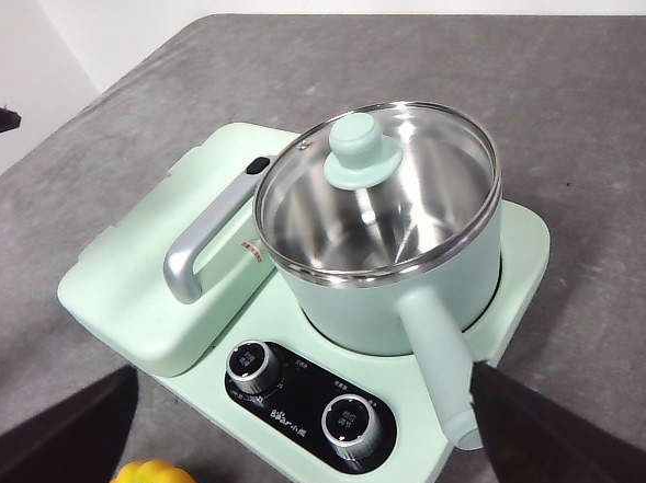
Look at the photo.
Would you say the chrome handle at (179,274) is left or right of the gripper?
left
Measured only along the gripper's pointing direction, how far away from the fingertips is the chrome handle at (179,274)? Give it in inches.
9.0 in
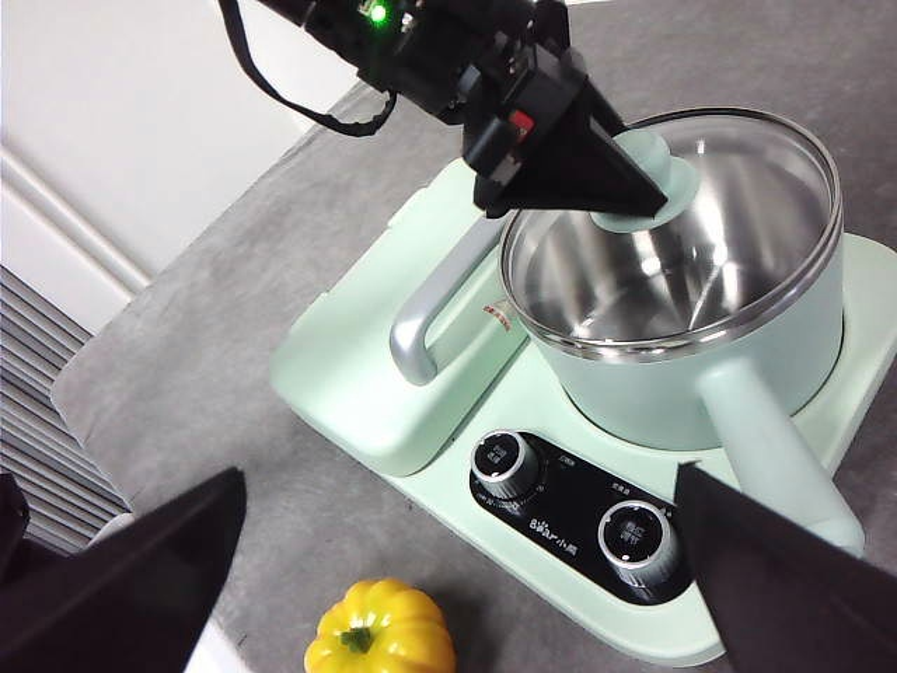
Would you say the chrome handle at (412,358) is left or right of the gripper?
left
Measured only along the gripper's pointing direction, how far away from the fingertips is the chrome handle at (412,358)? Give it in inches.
9.4 in
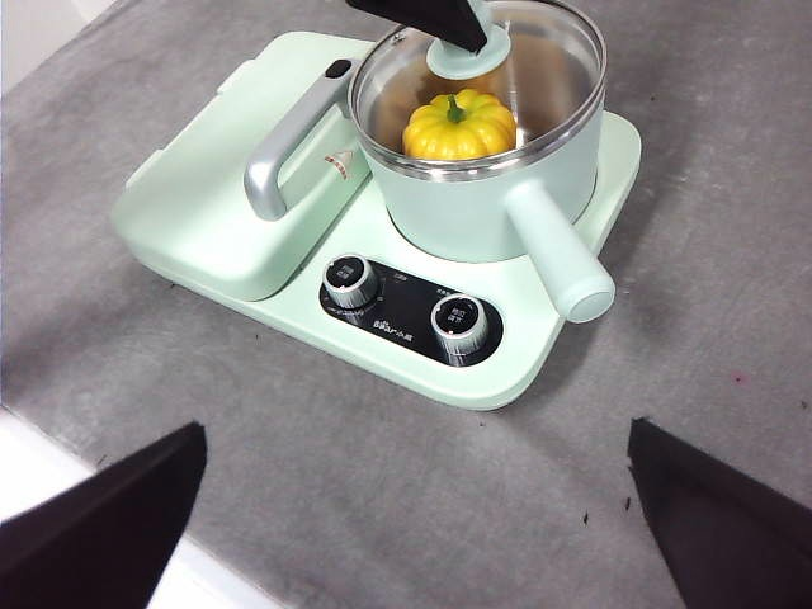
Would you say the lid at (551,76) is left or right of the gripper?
right
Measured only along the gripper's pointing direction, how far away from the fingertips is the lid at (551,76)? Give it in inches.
11.7 in
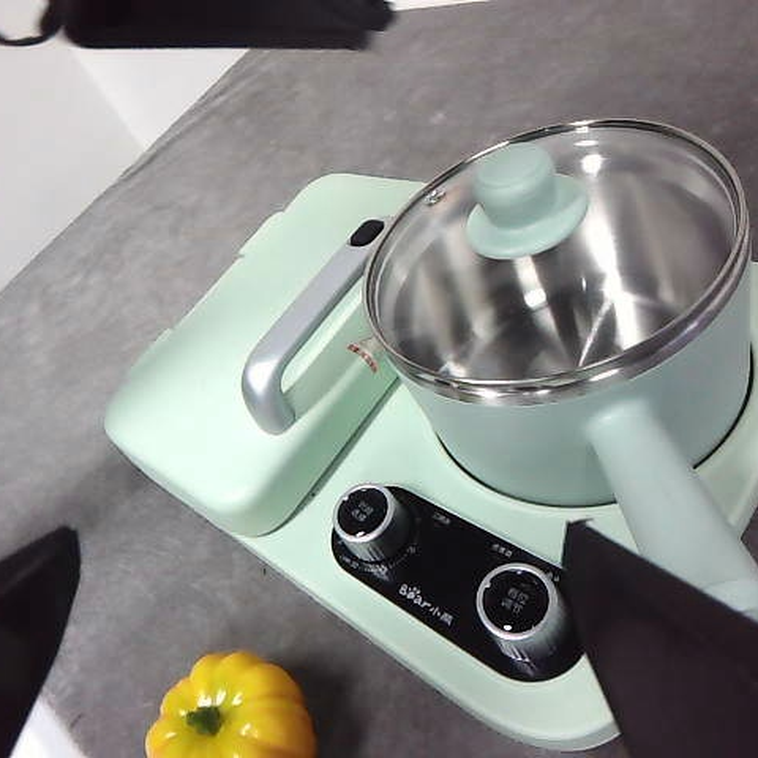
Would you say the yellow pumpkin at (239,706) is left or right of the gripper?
left
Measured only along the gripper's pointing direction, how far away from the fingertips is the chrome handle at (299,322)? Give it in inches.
10.3 in
